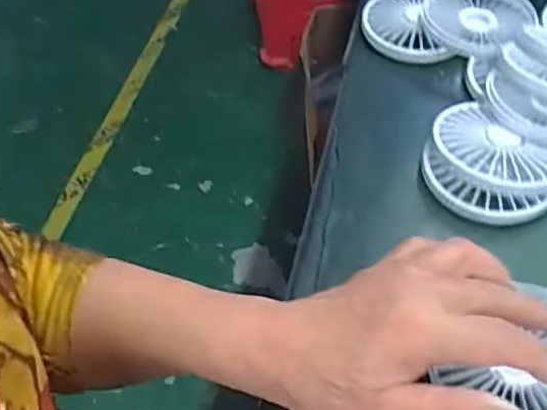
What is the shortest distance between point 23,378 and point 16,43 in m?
1.55

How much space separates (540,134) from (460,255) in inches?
5.75

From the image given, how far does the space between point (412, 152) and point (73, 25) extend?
1.38 metres

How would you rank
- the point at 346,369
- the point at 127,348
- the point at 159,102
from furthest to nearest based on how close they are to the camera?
1. the point at 159,102
2. the point at 127,348
3. the point at 346,369

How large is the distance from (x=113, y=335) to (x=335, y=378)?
0.389ft

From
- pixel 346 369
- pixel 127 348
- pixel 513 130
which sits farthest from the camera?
pixel 513 130

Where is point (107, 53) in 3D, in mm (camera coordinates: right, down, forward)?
(-445, -403, 1627)

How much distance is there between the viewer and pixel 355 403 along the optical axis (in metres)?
0.26

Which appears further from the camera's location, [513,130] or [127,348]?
[513,130]

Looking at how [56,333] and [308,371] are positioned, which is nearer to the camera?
[308,371]

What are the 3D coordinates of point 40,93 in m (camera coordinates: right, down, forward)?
(-0.617, -0.293, 1.606)

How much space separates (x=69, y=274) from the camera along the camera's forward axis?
1.077 ft

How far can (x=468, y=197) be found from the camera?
0.39 meters

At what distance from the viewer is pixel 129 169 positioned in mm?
1345

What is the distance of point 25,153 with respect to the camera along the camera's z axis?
1642mm

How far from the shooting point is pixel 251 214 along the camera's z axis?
130.4 cm

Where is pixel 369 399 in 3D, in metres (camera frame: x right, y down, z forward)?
(0.041, 0.084, 0.256)

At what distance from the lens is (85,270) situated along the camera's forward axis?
12.96 inches

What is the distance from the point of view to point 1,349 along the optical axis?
0.709 feet

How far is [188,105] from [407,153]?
45.99 inches

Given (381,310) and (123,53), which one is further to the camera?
(123,53)

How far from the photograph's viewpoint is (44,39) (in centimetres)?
159.0
